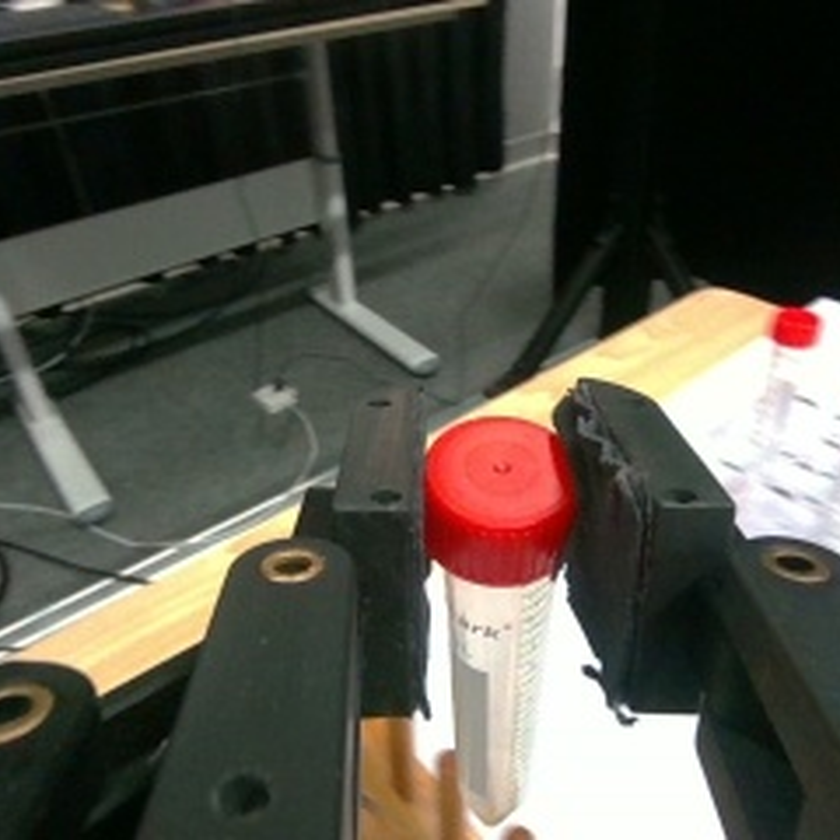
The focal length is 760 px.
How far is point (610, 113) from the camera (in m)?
1.37
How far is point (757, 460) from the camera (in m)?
0.34
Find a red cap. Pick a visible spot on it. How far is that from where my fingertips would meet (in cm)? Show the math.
Where the fingertips would meet: pixel (492, 471), depth: about 11.4 cm
Red cap: pixel (502, 498), depth: about 8.5 cm
Ahead = object depth - fingertip depth = 8.5 - 11.4 = -2.9 cm
Right of the fingertips: about -0.1 cm
Down from the fingertips: about 0.1 cm
Straight-line distance = sqrt(ahead^2 + right^2 + down^2) = sqrt((-2.9)^2 + (-0.1)^2 + 0.1^2) = 2.9 cm
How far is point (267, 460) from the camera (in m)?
1.46
